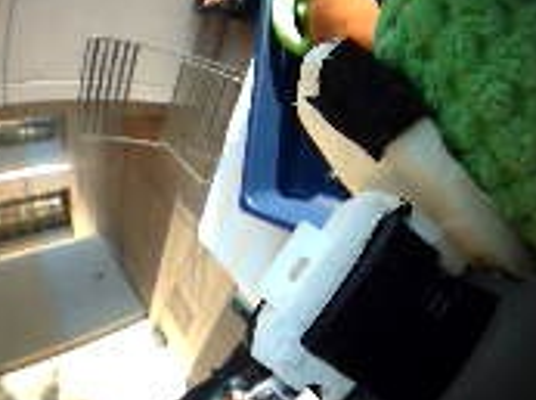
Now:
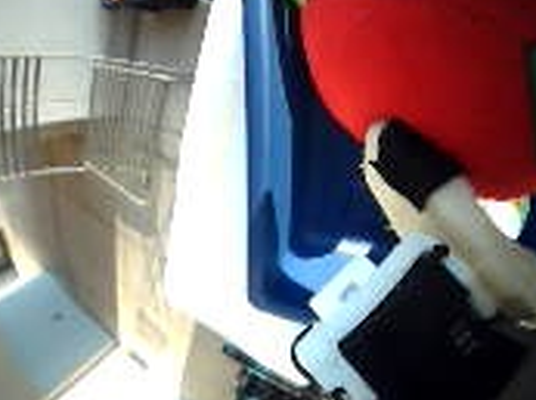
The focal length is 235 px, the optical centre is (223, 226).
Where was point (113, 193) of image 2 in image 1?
[179, 172]
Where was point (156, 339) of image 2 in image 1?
[183, 317]
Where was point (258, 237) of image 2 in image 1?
[250, 164]
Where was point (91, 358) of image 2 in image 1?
[119, 320]
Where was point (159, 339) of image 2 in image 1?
[186, 317]
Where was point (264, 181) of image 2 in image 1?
[256, 134]
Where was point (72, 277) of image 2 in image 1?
[123, 244]
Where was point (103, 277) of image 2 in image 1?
[151, 249]
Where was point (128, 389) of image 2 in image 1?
[143, 358]
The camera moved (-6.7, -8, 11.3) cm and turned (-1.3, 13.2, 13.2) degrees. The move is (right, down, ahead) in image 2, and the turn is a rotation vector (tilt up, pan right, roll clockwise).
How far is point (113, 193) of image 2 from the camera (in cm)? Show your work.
In image 1: (179, 172)
Lens distortion: too large to triangulate
Depth by eye ~ 164.6 cm
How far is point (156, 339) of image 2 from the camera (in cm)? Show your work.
In image 1: (183, 317)
Lens distortion: too large to triangulate
Depth by eye ~ 221.3 cm
